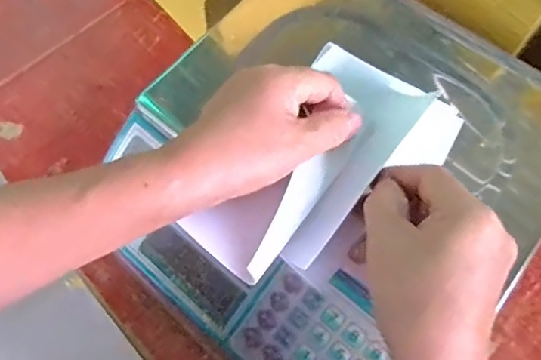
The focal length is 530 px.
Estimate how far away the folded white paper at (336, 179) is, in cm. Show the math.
Edge pixels: (405, 82), (241, 281)
True size ≈ 17.8 cm
Size in the image = √((405 − 241)² + (281 − 82)²) = 258 px
Distance from the camera = focal length × true size / size in the image = 530 × 17.8 / 258 = 36.6 cm
